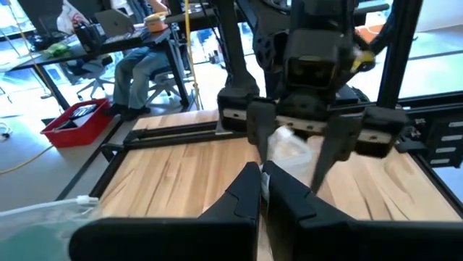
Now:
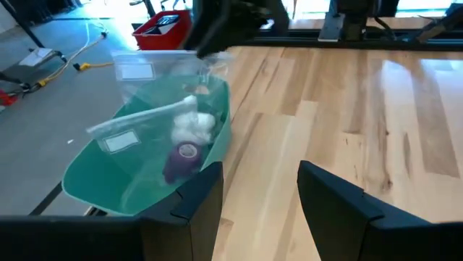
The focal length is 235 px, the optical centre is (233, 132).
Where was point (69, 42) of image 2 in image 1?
out of view
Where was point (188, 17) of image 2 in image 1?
[108, 104]
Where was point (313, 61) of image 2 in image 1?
[214, 156]
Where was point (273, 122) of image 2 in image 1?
hidden
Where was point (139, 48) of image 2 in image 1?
[52, 146]
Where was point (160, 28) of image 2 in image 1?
[75, 121]
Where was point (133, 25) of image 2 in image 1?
[43, 120]
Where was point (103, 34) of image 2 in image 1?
[4, 135]
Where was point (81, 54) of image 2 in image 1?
out of view
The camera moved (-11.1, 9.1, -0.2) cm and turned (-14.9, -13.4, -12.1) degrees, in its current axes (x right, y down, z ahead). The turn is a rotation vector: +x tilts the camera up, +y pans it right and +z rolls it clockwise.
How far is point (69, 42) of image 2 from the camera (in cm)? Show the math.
Same point in image 1: out of view, so can't triangulate
Depth ≈ 311.5 cm
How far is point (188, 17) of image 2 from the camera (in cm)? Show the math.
Same point in image 1: (108, 104)
Lens distortion: small
With the camera's turn undone = (108, 104) rotated by (14.9, 13.4, 12.1) degrees = (180, 24)
Parallax in x = 180 - 188 = -8 px, too small to triangulate
Depth ≈ 263.5 cm
